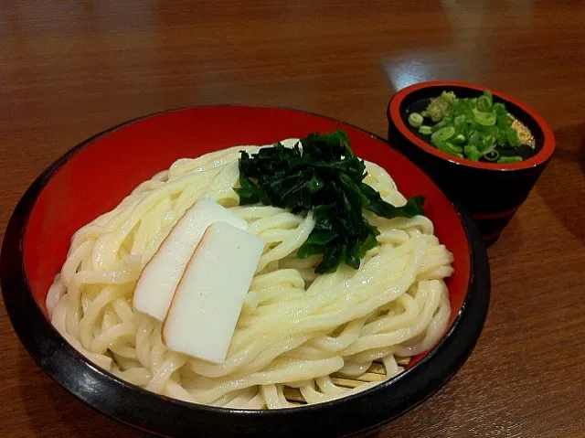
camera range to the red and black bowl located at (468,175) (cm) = 41.1
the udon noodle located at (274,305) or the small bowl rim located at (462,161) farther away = small bowl rim
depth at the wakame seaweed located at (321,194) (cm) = 36.7
